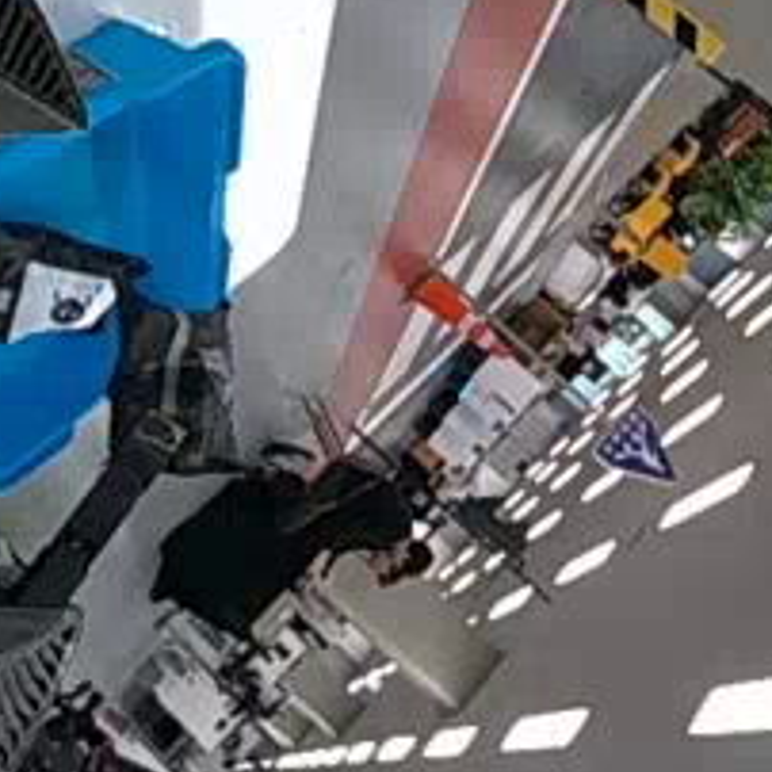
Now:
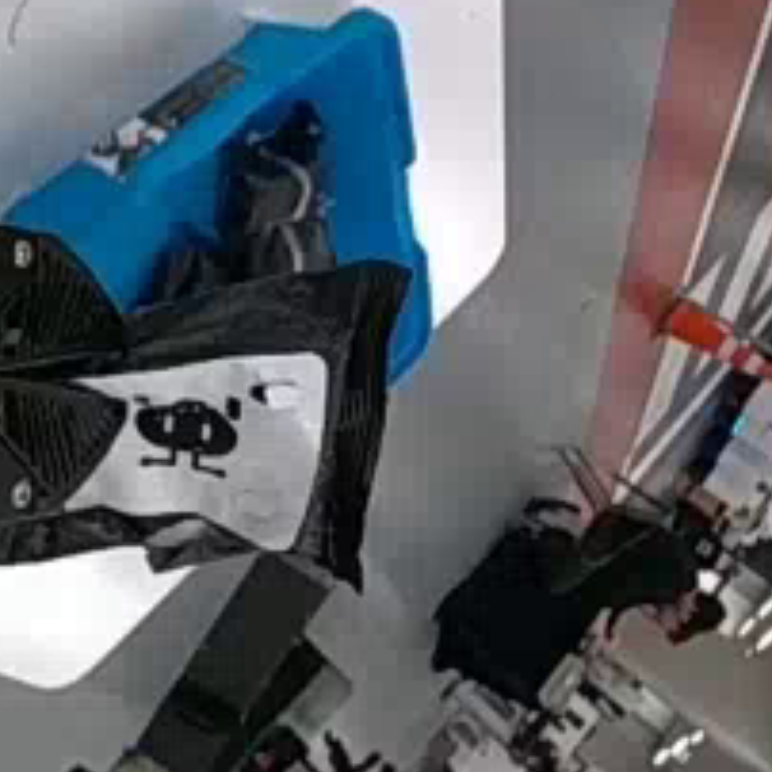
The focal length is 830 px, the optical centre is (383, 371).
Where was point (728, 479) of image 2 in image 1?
[449, 439]
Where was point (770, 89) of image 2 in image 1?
[539, 93]
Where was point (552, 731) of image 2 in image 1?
[259, 662]
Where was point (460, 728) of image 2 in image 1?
[170, 656]
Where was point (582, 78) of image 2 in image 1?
[378, 50]
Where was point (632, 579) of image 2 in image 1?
[354, 524]
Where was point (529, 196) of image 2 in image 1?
[311, 154]
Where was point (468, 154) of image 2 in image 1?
[278, 149]
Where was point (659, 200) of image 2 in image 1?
[428, 177]
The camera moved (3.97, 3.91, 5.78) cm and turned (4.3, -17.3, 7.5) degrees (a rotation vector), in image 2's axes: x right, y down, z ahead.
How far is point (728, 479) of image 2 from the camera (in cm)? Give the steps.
Same point in image 1: (449, 439)
Lens distortion: small
Without the rotation = (449, 439) rotated by (-4.3, 17.3, -7.5) degrees = (731, 483)
Parallax in y = 483 − 479 = 4 px, too small to triangulate
Depth by eye ≈ 860.7 cm
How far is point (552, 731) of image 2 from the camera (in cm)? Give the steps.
Same point in image 1: (259, 662)
Lens distortion: small
Without the rotation = (259, 662) rotated by (-4.3, 17.3, -7.5) degrees = (556, 734)
Parallax in x = 556 − 552 = 4 px, too small to triangulate
Depth by eye ≈ 755.0 cm
